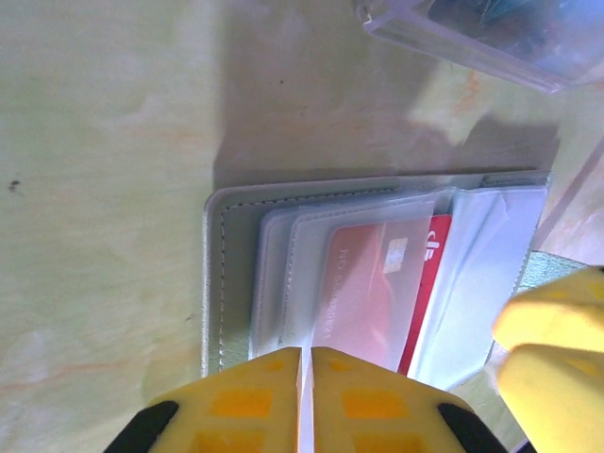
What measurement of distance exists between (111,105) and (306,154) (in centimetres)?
4.2

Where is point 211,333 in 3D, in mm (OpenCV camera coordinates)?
(-22, 26, 90)

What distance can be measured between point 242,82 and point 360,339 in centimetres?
8.2

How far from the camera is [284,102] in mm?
79

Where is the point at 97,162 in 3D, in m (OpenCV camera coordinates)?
(-0.035, -0.011, 0.063)

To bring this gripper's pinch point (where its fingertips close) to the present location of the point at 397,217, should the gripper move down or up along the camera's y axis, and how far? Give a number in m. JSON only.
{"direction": "up", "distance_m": 0.032}

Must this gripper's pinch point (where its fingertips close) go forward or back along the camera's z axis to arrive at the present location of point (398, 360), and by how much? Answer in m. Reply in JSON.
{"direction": "forward", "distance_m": 0.040}

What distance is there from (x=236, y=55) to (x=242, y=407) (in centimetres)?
6.4

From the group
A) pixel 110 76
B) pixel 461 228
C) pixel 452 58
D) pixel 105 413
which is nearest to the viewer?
pixel 110 76

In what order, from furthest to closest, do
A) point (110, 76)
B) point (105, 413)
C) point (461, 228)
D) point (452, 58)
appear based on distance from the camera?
point (461, 228)
point (452, 58)
point (105, 413)
point (110, 76)

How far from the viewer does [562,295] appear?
107 millimetres

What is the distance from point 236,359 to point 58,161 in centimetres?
6.3

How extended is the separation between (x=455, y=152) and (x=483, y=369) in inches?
6.09

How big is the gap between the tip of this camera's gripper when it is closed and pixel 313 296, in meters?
0.012

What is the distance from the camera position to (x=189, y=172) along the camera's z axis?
73 millimetres

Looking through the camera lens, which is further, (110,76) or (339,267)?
(339,267)

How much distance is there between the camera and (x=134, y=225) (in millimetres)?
71

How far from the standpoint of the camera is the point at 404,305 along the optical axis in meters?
0.124

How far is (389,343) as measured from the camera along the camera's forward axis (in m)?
0.126

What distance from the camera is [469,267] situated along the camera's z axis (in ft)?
0.485

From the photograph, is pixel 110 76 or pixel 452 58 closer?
pixel 110 76

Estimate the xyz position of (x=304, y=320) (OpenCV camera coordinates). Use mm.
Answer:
(1, 25, 98)

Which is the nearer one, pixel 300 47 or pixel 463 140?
pixel 300 47

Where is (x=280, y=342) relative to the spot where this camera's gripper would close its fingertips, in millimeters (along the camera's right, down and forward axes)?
(-7, 1, 2)

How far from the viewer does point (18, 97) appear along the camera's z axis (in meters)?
0.054

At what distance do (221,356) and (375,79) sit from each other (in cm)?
7.9

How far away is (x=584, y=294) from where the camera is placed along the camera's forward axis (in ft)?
0.348
